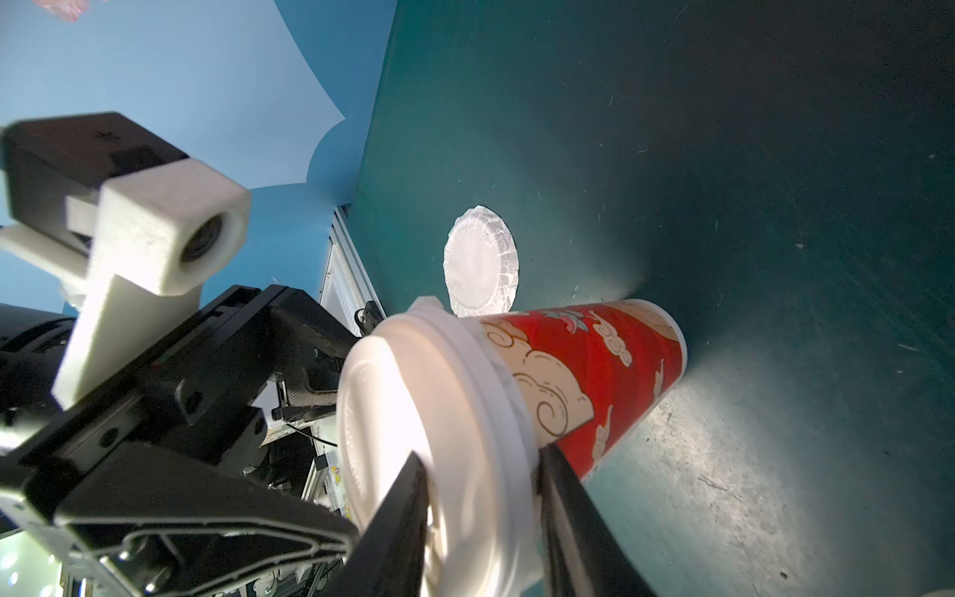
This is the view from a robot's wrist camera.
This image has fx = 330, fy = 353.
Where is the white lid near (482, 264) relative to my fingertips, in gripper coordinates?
Right 0.3 cm, then down 4.6 cm, then forward 24.2 cm

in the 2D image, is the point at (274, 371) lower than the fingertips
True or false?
False

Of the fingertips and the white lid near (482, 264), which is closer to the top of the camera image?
The white lid near (482, 264)

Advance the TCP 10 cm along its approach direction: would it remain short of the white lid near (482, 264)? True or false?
True

